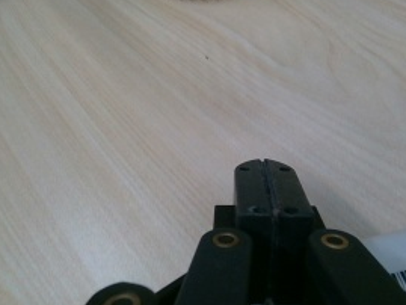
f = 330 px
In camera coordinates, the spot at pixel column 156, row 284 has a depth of 12.5 cm.
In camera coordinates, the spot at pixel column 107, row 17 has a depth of 19.9 cm.
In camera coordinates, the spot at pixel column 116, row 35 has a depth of 19.1 cm.
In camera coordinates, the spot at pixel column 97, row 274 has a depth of 13.4 cm.
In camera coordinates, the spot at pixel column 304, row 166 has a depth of 12.9 cm.
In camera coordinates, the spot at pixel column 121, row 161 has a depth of 15.4 cm.
